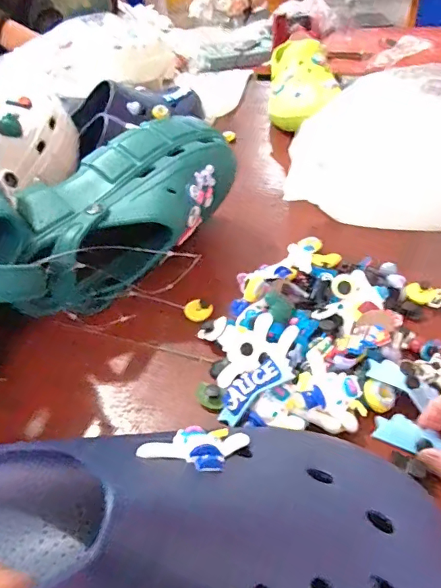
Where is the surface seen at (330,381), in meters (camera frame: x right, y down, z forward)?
(0.076, 0.060, 0.315)

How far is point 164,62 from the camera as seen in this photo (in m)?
0.852

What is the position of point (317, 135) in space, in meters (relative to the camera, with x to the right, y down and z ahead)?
(0.101, -0.166, 0.478)

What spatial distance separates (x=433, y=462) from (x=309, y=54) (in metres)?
0.621

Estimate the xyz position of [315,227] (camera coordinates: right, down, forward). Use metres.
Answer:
(0.105, -0.074, 0.505)

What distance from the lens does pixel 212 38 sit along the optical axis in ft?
7.117

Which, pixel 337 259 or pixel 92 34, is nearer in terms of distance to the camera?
pixel 337 259

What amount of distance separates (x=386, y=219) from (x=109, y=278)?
295 mm

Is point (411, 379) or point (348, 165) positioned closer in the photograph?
point (411, 379)

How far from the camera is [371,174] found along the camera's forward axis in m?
0.476

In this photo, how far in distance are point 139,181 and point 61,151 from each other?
148mm

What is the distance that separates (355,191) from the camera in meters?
0.487

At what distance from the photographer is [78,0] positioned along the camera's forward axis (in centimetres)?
128.4

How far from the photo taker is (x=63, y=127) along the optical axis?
19.74 inches

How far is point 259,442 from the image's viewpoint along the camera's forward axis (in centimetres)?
24.9

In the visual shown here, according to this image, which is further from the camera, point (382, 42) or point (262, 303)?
point (382, 42)

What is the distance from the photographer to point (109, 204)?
1.267ft

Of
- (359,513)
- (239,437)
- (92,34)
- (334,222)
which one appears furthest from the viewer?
(92,34)

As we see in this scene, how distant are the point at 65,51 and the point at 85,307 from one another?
0.563 m

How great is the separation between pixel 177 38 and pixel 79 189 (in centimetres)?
217.6

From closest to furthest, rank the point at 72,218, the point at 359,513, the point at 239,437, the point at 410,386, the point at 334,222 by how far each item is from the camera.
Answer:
the point at 359,513 < the point at 239,437 < the point at 410,386 < the point at 72,218 < the point at 334,222

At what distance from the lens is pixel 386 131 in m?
0.469

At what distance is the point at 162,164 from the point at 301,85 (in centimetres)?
36.7
